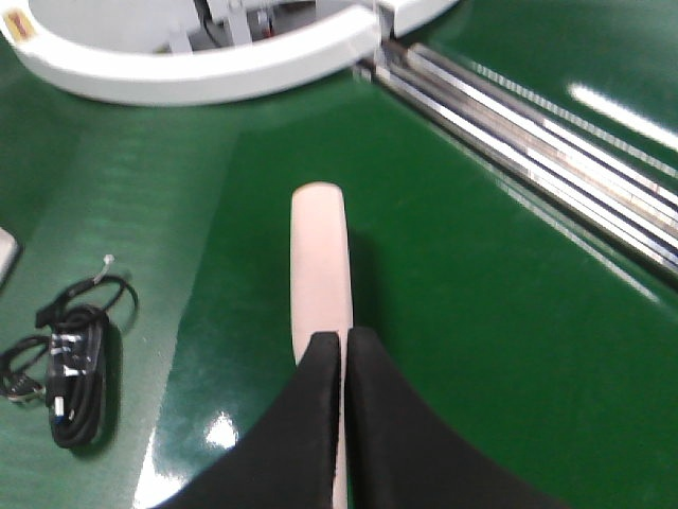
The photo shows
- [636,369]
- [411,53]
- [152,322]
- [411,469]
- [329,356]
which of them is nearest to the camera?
[411,469]

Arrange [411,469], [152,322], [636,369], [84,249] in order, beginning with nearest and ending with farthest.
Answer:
[411,469] < [636,369] < [152,322] < [84,249]

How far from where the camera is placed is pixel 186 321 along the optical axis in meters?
0.388

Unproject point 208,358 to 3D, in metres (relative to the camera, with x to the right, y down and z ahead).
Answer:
(-0.093, 0.086, 0.368)

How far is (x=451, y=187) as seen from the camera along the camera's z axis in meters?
0.455

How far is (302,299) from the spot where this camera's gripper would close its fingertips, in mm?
210

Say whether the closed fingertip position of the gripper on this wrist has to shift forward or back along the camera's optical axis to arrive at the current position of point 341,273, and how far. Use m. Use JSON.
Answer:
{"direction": "forward", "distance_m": 0.217}

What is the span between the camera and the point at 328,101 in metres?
0.537

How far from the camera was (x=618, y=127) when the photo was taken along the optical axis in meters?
0.486

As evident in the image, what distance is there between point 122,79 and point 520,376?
45.8 cm

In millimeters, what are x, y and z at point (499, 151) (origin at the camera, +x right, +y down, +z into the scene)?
(145, -78, 477)

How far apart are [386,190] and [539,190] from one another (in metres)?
0.129

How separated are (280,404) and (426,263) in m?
0.325

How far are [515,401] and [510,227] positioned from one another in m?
0.145

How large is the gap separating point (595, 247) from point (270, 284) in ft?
0.826

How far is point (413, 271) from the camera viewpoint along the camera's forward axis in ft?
1.321

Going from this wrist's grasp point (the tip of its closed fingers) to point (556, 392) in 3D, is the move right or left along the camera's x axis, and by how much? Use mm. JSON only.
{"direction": "right", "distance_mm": 138}

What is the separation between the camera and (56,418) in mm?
331

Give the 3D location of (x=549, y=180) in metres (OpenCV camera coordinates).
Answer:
(0.179, -0.049, 0.451)

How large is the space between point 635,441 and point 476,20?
1.585 feet

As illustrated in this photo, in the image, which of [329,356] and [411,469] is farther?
[329,356]

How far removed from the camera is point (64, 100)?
571mm

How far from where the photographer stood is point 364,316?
38.1cm

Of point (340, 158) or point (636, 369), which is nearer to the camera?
point (636, 369)

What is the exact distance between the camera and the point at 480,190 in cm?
45.0

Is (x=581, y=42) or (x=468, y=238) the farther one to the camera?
(x=581, y=42)

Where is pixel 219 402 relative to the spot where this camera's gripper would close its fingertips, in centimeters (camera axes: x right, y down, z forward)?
(-8.0, 8.0, 22.8)
